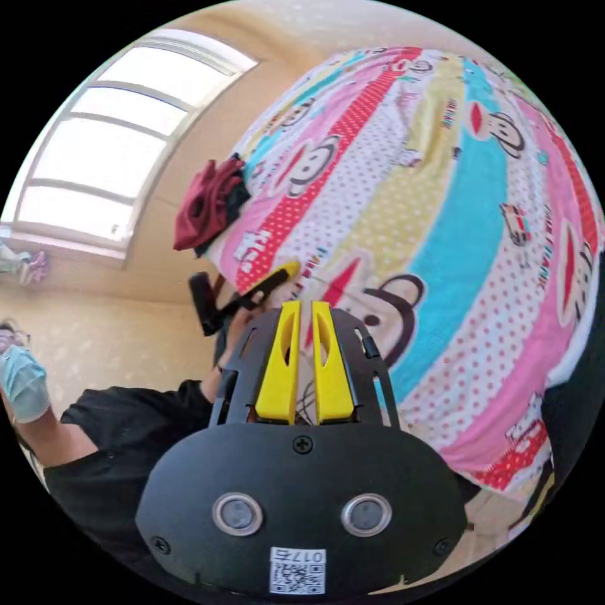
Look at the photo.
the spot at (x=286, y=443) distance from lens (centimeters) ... 4.4
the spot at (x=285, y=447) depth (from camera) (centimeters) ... 4.3
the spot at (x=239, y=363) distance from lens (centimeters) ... 7.7
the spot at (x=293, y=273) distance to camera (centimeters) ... 33.0
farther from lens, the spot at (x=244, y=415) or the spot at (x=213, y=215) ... spot at (x=213, y=215)
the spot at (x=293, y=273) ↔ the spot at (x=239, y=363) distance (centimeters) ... 27.0
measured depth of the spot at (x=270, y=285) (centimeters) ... 31.6
